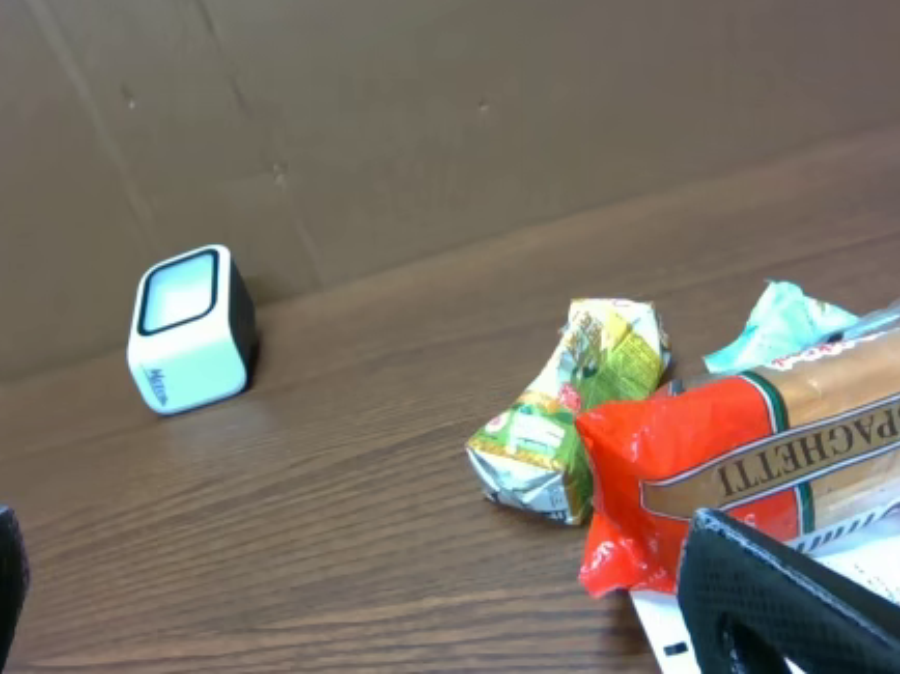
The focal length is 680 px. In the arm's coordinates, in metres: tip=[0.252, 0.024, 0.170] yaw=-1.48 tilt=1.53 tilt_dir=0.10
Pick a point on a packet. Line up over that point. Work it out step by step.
Packet: at (608, 361)
Spot straight below the gripper: below the image
Gap right in the image ≈ 0.085 m
Gap up in the image ≈ 0.229 m
Image right, in the arm's axes = (cos(yaw), sin(yaw)) = (cos(-1.48), sin(-1.48)) = (0.091, -0.996)
Image up, in the arm's axes = (-sin(yaw), cos(yaw)) = (0.996, 0.091)
Move = gap right * image right + gap up * image up = 0.085 * (0.091, -0.996) + 0.229 * (0.996, 0.091) = (0.236, -0.064) m
New position = tip + move = (0.252, 0.024) + (0.236, -0.064) = (0.488, -0.040) m
Distance to move = sqrt(0.236^2 + (-0.064)^2) = 0.245 m
Lined up already (within 0.02 m)? 0.245 >= 0.02, so no
